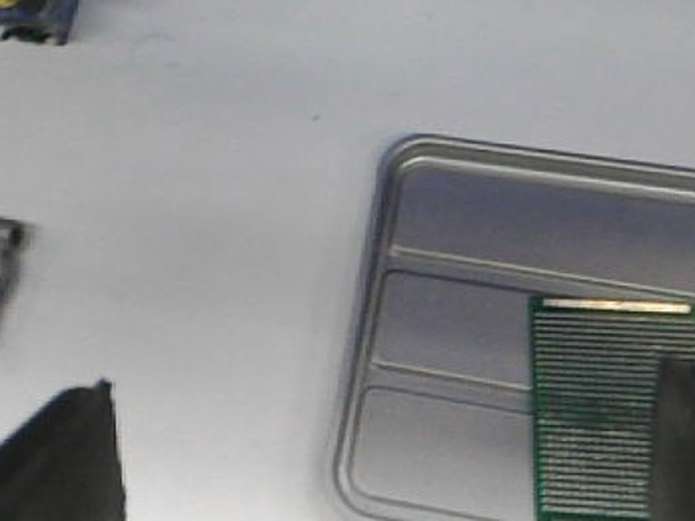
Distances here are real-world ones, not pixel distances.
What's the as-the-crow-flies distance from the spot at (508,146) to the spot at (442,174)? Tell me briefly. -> The distance is about 27 mm.
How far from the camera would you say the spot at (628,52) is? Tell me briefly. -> It's roughly 381 mm from the lens.
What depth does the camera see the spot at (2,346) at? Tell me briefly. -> Around 356 mm.
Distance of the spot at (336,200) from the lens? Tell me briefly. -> It's roughly 367 mm from the lens.
